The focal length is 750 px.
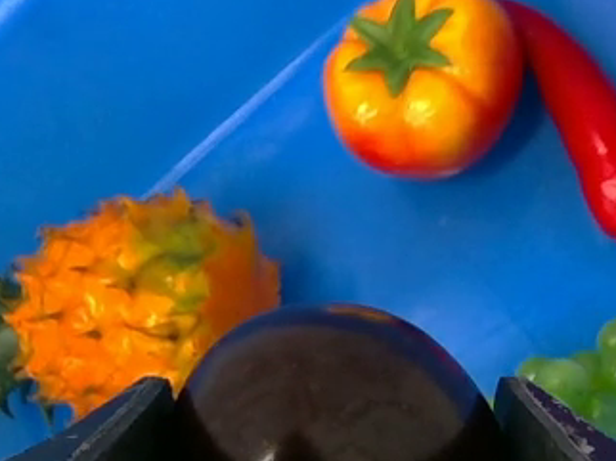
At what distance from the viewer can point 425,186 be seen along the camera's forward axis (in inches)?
13.43

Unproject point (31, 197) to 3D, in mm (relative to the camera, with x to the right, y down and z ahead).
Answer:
(-134, -15, 374)

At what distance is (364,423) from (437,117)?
0.188 m

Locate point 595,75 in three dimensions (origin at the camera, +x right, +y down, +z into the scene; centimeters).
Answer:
(11.4, -6.1, 29.3)

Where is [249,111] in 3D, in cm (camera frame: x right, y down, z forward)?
(-2.9, -6.0, 39.6)

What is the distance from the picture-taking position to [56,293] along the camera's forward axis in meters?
0.287

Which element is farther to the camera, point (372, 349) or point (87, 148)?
point (87, 148)

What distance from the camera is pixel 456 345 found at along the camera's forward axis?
315mm

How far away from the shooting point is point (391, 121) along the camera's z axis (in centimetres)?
29.0

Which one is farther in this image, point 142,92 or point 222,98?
point 222,98

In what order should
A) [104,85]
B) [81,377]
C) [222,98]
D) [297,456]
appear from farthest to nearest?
[222,98] → [104,85] → [81,377] → [297,456]

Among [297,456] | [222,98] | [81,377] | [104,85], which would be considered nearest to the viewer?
[297,456]

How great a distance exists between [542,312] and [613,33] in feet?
0.367

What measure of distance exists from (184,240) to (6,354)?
0.119 m

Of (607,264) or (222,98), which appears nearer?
(607,264)

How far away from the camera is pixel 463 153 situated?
293 millimetres

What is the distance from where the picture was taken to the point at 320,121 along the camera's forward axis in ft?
1.232

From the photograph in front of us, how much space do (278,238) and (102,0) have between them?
13.0 centimetres

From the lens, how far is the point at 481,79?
0.281 metres

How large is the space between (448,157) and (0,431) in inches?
10.29

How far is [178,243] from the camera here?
28.7 centimetres

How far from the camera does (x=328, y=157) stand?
14.49 inches

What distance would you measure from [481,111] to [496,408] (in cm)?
16.3
